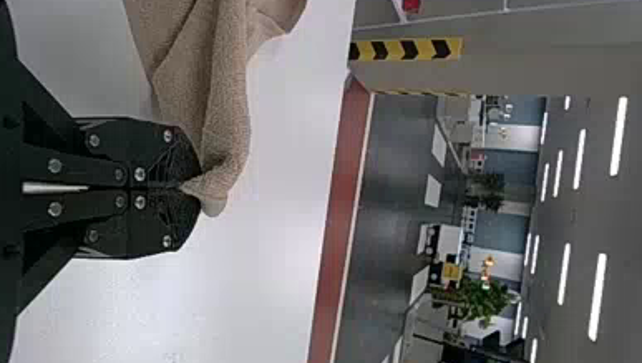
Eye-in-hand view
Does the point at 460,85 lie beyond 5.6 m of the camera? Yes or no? no
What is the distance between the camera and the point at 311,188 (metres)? 0.552
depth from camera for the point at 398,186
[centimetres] 461.2
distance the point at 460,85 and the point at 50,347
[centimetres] 275.2
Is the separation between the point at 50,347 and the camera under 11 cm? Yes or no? no
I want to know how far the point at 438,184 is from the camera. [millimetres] 7793
